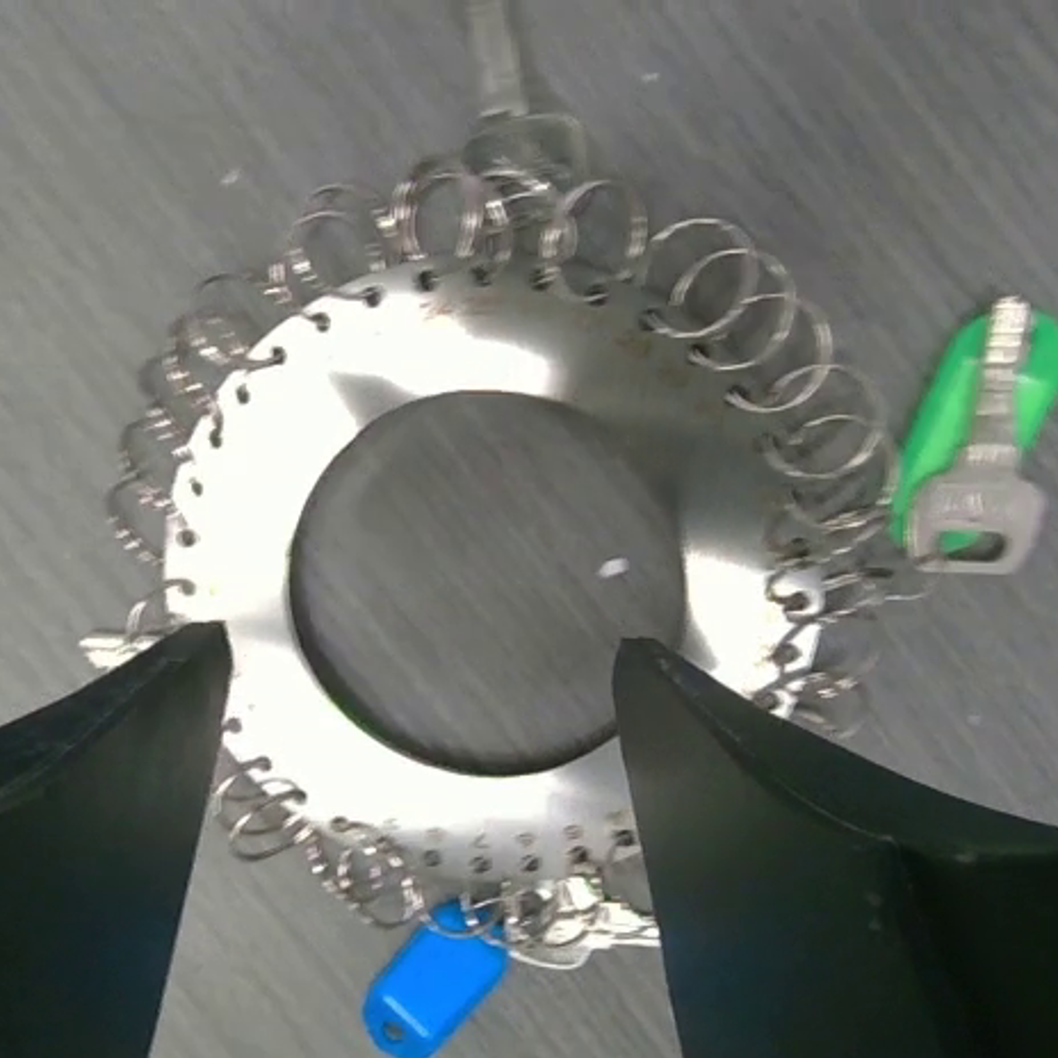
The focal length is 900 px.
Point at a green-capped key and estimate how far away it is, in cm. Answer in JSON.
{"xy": [947, 411], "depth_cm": 16.8}
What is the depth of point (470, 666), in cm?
20.0
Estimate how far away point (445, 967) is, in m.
0.214
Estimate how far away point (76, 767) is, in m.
0.087
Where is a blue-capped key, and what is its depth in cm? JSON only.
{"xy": [441, 979], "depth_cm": 21.5}
